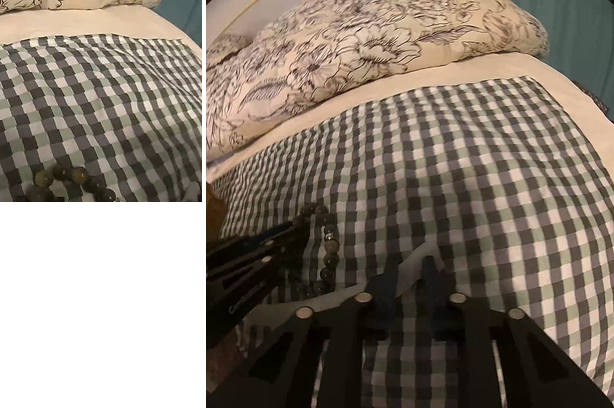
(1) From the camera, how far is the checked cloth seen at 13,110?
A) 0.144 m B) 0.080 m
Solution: A)
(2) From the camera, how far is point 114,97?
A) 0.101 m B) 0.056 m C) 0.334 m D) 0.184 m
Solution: D)
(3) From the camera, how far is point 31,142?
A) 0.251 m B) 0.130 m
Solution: B)
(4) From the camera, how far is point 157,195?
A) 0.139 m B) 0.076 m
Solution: A)
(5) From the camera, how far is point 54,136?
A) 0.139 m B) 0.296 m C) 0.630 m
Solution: A)
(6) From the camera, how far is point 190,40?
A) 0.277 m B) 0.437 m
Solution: B)
